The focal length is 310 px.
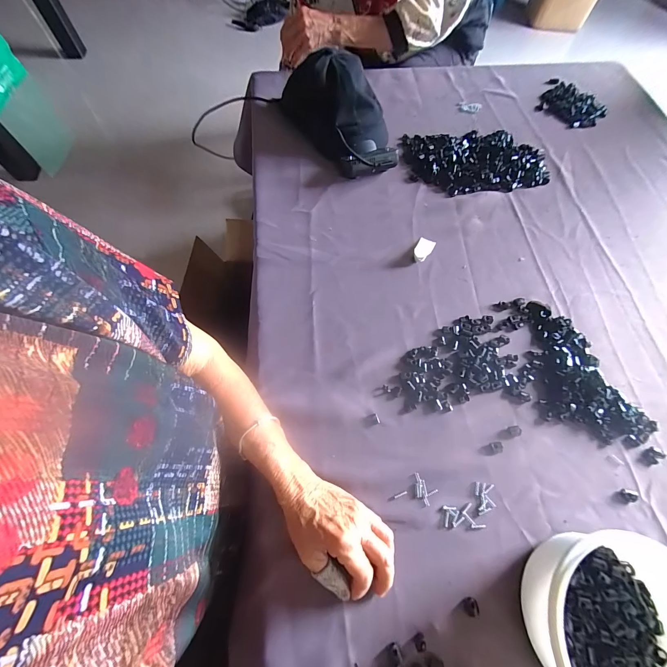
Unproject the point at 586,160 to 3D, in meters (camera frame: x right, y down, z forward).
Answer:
(0.504, -0.345, 0.613)

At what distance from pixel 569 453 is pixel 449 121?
66.8cm

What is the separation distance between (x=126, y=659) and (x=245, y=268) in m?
0.738

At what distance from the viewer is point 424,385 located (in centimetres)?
41.6

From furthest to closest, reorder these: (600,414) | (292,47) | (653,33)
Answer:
1. (653,33)
2. (292,47)
3. (600,414)

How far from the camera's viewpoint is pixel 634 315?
46.8 centimetres

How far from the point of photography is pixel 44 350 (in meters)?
0.188

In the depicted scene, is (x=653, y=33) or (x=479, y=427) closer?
(x=479, y=427)

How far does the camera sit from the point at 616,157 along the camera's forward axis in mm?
613

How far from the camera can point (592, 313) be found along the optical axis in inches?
18.47

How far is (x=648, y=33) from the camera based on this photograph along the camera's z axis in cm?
150.9

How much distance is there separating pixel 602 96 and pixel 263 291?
86.0cm

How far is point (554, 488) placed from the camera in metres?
0.370

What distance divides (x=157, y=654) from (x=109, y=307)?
27.5 cm

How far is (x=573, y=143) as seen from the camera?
2.039 ft

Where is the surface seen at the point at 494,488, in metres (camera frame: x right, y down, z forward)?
(0.193, 0.186, 0.369)

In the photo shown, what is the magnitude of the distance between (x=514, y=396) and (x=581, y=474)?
11.3cm

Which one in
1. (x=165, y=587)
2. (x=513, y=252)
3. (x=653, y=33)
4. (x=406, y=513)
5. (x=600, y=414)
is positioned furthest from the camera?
(x=653, y=33)

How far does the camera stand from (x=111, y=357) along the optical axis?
225mm

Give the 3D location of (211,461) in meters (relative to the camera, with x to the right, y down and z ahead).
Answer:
(-0.130, 0.136, 0.327)

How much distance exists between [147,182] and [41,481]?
2.106 m

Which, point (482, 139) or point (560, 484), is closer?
point (560, 484)
